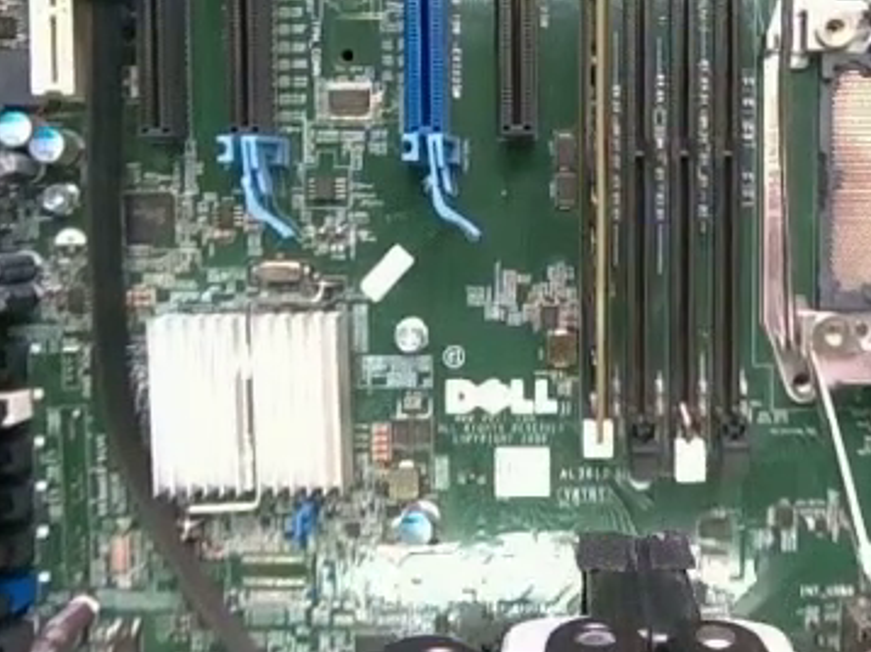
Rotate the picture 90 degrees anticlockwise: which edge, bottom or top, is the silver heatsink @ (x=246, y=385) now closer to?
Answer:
Bottom.
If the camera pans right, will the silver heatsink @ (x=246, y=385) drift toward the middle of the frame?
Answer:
No.
